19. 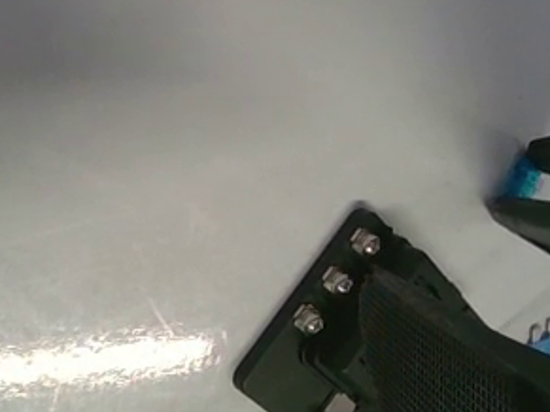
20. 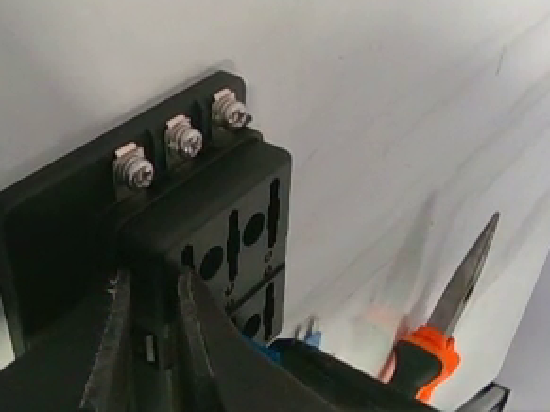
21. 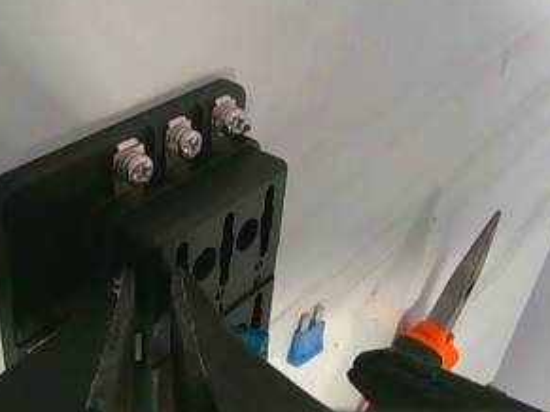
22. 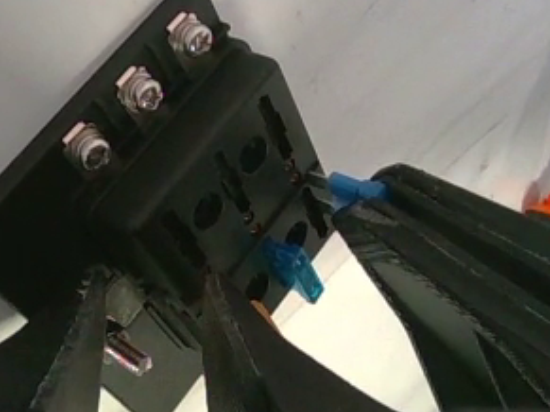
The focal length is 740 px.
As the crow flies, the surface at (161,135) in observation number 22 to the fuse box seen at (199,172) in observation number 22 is 10 millimeters.
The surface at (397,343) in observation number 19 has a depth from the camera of 134 millimeters.
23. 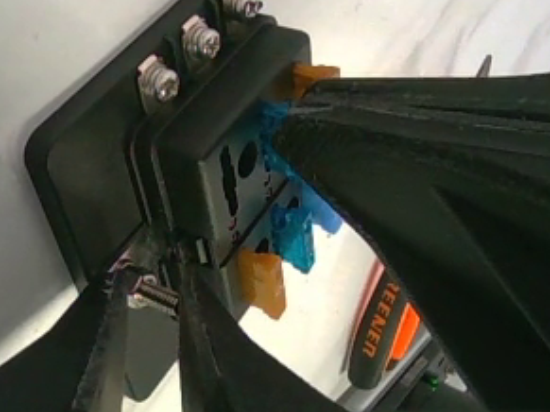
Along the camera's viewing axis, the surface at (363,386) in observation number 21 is 319 millimeters out.
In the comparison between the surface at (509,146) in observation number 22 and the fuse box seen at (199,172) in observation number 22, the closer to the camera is the fuse box seen at (199,172) in observation number 22.
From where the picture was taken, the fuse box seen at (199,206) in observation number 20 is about 145 millimeters away.
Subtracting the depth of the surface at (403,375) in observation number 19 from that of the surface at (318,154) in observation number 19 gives 100 millimeters.
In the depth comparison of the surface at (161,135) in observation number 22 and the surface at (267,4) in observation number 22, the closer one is the surface at (161,135) in observation number 22.
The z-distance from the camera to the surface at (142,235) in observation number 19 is 200 millimeters.
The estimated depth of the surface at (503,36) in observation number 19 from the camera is 268 millimeters.
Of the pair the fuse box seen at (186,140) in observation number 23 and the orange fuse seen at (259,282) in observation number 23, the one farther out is the orange fuse.
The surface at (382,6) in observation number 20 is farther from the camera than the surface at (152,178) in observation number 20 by 76 millimeters.
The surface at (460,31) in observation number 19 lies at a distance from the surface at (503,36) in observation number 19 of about 22 millimeters.
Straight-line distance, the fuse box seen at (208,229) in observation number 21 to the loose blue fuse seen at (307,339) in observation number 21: 135 millimeters.
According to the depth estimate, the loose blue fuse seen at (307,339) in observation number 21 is 272 millimeters from the camera.
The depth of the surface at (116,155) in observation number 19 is 190 millimeters.
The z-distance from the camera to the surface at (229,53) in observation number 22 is 148 millimeters.
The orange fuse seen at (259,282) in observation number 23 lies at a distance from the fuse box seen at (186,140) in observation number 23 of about 43 millimeters.
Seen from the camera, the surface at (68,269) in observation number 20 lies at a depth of 137 millimeters.
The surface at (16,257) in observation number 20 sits 125 millimeters from the camera.
